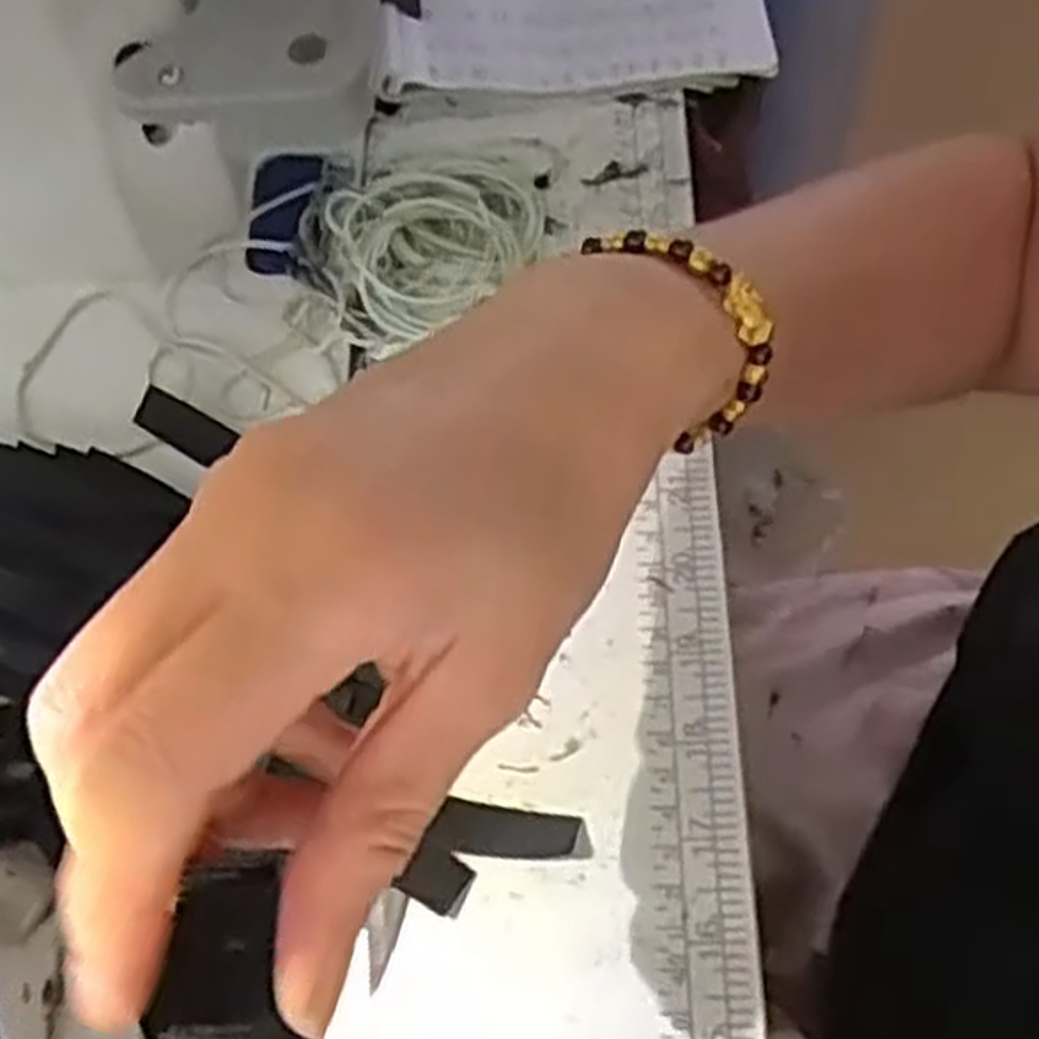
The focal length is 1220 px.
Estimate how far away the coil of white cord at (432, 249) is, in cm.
41.2
